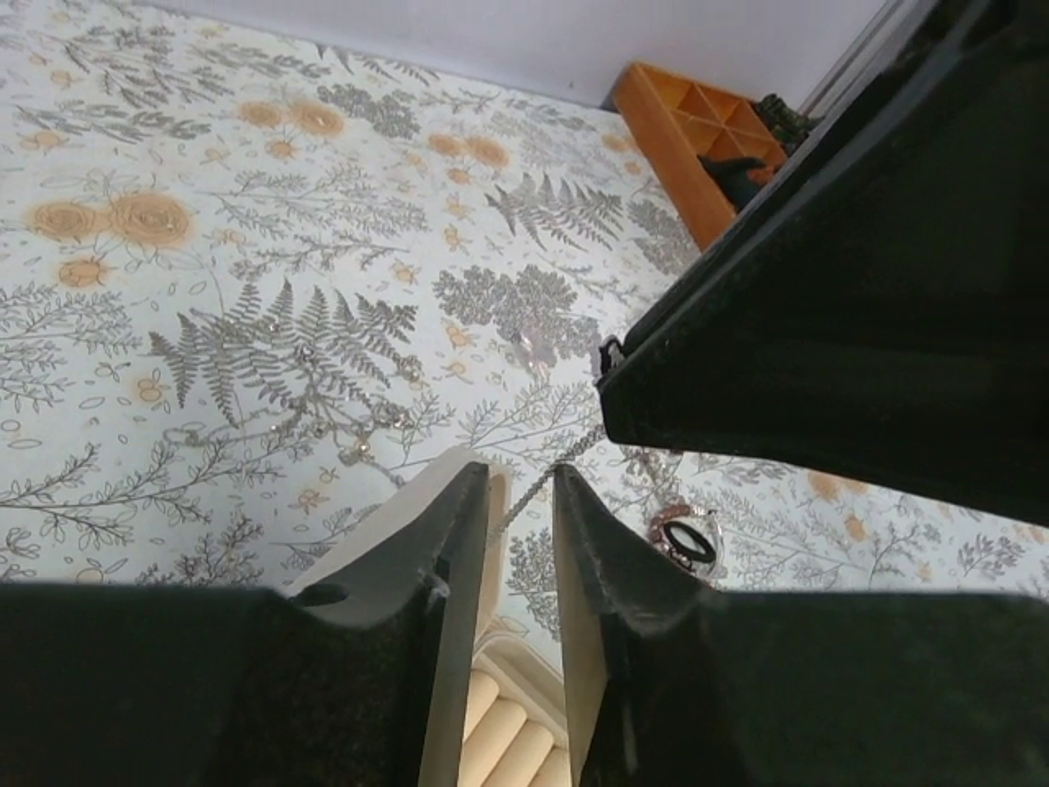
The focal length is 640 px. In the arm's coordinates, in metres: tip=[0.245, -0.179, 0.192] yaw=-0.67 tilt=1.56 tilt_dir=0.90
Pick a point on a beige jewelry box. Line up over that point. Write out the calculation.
Beige jewelry box: pixel (515, 730)
Spot straight below the gripper: (512, 481)
Offset right in the image ≈ 0.073 m
Offset up in the image ≈ -0.016 m
Image right, in the arm's axes = (cos(yaw), sin(yaw)) = (cos(-0.67), sin(-0.67)) = (0.784, -0.621)
Image up, in the arm's axes = (-sin(yaw), cos(yaw)) = (0.621, 0.784)
Move = offset right × image right + offset up × image up = 0.073 × (0.784, -0.621) + (-0.016) × (0.621, 0.784) = (0.047, -0.058) m
Goal = tip + move = (0.245, -0.179) + (0.047, -0.058) = (0.292, -0.237) m
Distance to move = √(0.047² + (-0.058)²) = 0.075 m
Lined up already (within 0.02 m)? 0.075 ≥ 0.02, so no
